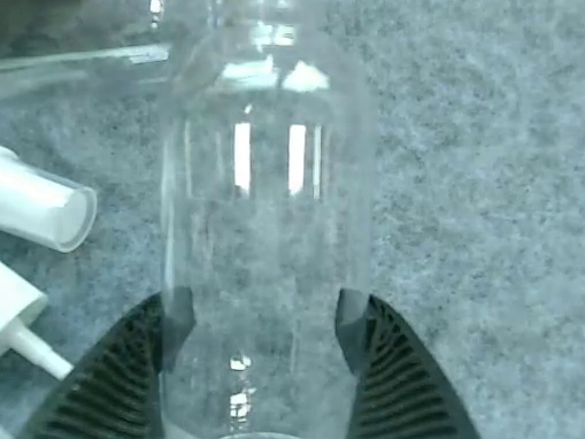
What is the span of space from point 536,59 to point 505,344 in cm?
8.9

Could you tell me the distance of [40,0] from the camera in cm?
15.3

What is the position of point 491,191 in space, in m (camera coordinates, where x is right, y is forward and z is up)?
(0.058, 0.153, 0.008)

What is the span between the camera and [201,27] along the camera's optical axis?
0.156 meters

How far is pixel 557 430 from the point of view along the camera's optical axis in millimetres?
140

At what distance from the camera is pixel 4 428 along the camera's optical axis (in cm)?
12.7

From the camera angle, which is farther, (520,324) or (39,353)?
(520,324)

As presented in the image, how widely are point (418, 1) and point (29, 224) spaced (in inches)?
5.21

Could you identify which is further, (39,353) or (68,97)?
(68,97)

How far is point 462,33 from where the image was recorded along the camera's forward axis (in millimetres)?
164

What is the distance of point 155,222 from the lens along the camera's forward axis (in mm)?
142

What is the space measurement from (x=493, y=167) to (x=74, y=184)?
4.72 inches

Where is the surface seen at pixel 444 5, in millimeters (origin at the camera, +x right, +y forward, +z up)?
(48, 166, 69)

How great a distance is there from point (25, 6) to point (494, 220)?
0.152 m

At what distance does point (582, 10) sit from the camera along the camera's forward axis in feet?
0.560

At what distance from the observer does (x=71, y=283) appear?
13.6cm

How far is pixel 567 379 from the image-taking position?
0.470 feet

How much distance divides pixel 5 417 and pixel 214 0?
0.425 ft

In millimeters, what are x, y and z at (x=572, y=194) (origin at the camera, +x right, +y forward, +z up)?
(83, 155, 7)

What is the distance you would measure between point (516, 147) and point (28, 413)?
152mm
